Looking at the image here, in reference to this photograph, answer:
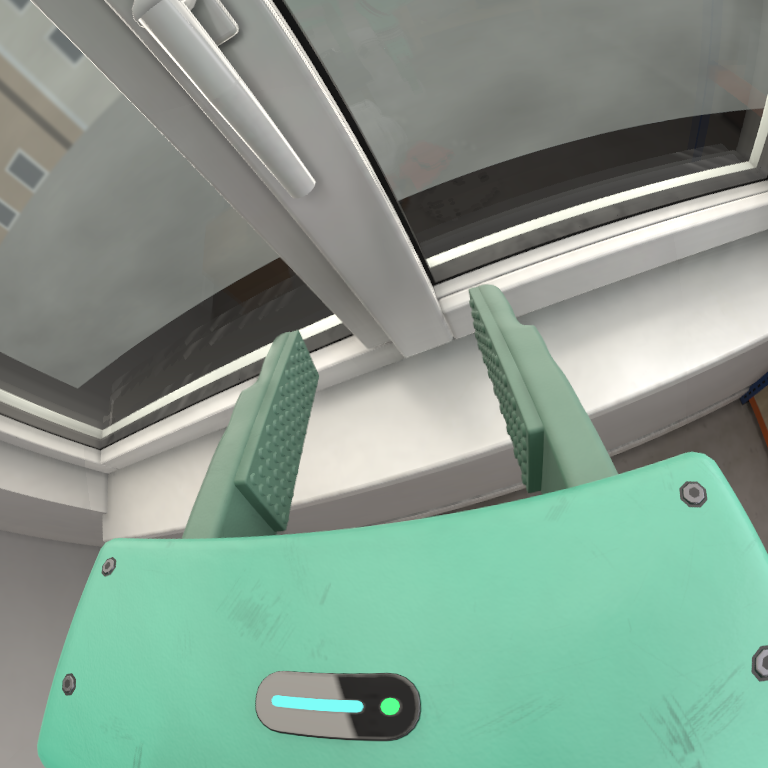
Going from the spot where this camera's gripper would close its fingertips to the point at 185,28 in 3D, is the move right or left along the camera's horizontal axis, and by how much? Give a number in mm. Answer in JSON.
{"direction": "left", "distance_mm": 75}

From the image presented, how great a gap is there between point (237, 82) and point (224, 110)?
0.044 feet

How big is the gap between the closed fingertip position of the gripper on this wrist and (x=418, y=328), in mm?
254

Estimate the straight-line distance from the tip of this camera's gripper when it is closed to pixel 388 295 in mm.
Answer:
201

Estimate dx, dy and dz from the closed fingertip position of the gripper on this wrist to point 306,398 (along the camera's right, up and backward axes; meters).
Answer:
(-0.028, -0.028, 0.015)

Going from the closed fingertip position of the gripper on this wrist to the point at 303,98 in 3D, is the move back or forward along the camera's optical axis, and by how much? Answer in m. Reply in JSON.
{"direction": "forward", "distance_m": 0.021}

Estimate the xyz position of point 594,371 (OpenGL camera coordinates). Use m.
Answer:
(0.239, 0.014, -0.394)

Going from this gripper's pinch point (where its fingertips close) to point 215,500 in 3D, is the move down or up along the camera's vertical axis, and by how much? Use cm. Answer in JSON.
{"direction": "down", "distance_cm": 4.9}

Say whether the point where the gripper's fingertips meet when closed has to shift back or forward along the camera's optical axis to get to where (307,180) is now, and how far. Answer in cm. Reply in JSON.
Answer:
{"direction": "forward", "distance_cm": 2.7}

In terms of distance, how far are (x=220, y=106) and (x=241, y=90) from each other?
0.011m

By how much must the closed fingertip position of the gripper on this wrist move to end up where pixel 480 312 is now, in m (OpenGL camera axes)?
(0.027, -0.001, 0.033)

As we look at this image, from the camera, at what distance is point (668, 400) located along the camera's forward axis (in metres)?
0.712

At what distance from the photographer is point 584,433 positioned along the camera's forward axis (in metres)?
0.066

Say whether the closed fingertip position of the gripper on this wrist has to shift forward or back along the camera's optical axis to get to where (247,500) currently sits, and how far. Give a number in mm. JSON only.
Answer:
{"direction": "back", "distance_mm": 58}

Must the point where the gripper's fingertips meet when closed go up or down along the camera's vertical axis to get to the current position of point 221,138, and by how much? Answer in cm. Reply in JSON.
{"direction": "up", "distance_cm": 13.1}

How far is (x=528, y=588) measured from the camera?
3.7 cm

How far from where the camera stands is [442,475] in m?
0.779

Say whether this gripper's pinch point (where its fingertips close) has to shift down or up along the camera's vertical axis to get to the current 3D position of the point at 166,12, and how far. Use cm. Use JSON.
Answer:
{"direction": "up", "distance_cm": 11.2}

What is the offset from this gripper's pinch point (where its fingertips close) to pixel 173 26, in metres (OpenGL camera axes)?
(-0.079, 0.109, 0.062)

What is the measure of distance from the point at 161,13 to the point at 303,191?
0.113 meters
